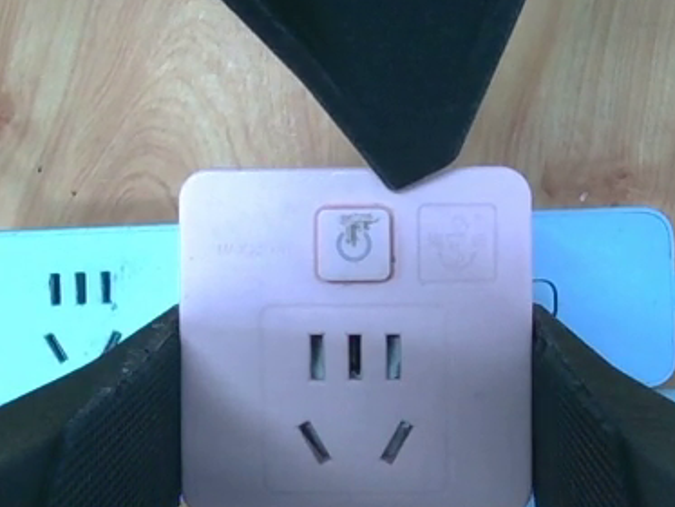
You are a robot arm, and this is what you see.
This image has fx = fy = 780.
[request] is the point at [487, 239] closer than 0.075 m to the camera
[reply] no
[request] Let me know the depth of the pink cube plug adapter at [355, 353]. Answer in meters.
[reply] around 0.130 m
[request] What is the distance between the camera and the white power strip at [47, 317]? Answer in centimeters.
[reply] around 19.6 cm
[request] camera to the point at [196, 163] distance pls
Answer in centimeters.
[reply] around 21.9 cm
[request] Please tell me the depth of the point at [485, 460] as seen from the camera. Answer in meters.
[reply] around 0.127 m
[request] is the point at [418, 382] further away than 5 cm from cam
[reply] yes
